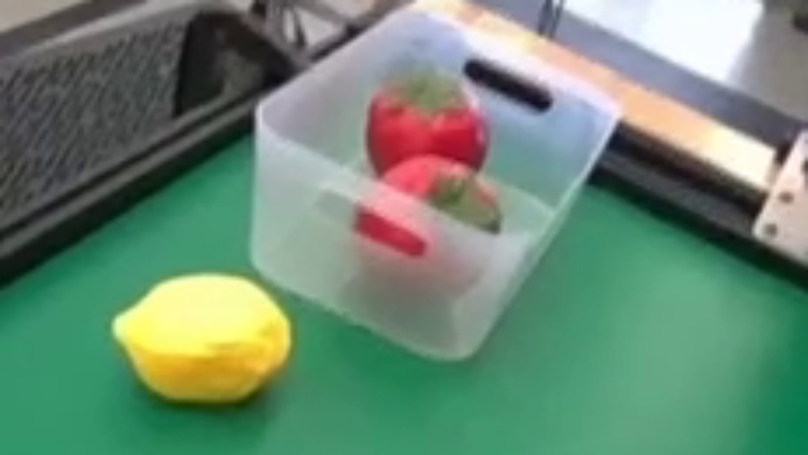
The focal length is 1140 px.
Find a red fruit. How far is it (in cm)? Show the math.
Pixel: (424, 120)
Edges: (367, 125), (479, 116)
Size in pixels = sqrt((479 - 367)^2 + (125 - 116)^2) = 112 px
Actual size: about 5.8 cm
Depth = focal length * actual size / size in pixels = 1140 * 5.8 / 112 = 59.0 cm
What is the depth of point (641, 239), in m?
0.700
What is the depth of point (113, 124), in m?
1.101
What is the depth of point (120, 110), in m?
1.119
